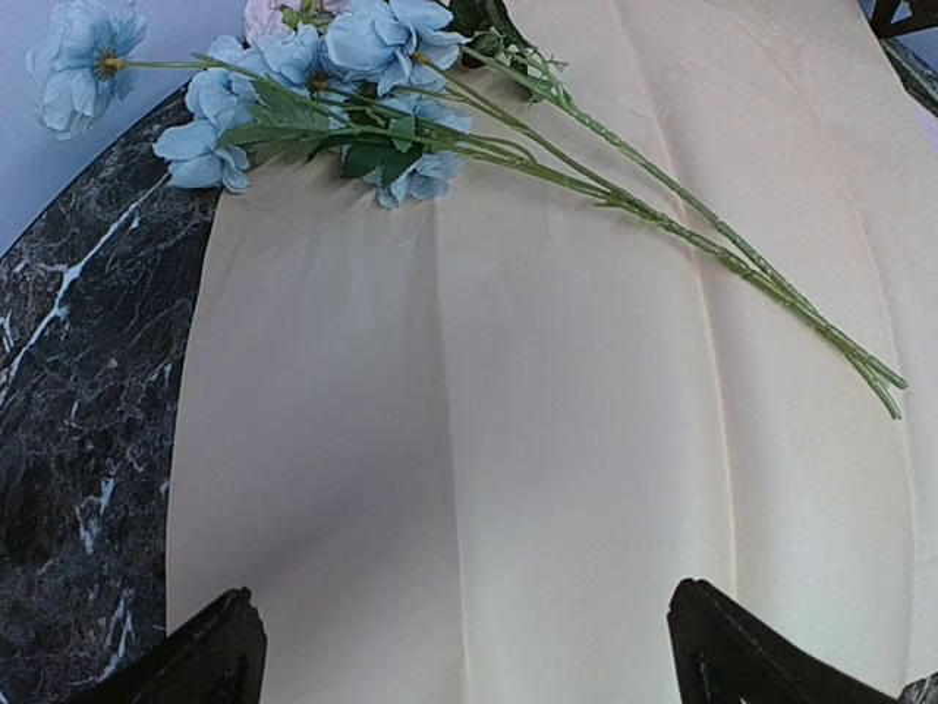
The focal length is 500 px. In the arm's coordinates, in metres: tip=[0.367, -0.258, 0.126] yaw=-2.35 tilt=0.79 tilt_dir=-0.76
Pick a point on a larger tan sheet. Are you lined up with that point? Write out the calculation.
Larger tan sheet: pixel (479, 417)
Spot straight below the gripper: (473, 579)
Error right in the picture ≈ 0.004 m
Error up in the picture ≈ 0.070 m
Picture right, in the arm's axes = (cos(yaw), sin(yaw)) = (cos(-2.35), sin(-2.35)) = (-0.703, -0.711)
Picture up, in the arm's axes = (-sin(yaw), cos(yaw)) = (0.711, -0.703)
Move = error right × picture right + error up × picture up = 0.004 × (-0.703, -0.711) + 0.070 × (0.711, -0.703) = (0.047, -0.052) m
Target = tip + move = (0.367, -0.258) + (0.047, -0.052) = (0.414, -0.310) m
Length of the move = √(0.047² + (-0.052)²) = 0.070 m
Lined up (within 0.02 m)? 0.070 ≥ 0.02, so no
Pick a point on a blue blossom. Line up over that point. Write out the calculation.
Blue blossom: pixel (375, 37)
Spot straight below the gripper: (473, 579)
Error right in the picture ≈ -0.041 m
Error up in the picture ≈ 0.242 m
Picture right, in the arm's axes = (cos(yaw), sin(yaw)) = (cos(-2.35), sin(-2.35)) = (-0.703, -0.711)
Picture up, in the arm's axes = (-sin(yaw), cos(yaw)) = (0.711, -0.703)
Move = error right × picture right + error up × picture up = -0.041 × (-0.703, -0.711) + 0.242 × (0.711, -0.703) = (0.201, -0.141) m
Target = tip + move = (0.367, -0.258) + (0.201, -0.141) = (0.568, -0.399) m
Length of the move = √(0.201² + (-0.141)²) = 0.246 m
Lined up to begin with (within 0.02 m)? 0.246 ≥ 0.02, so no
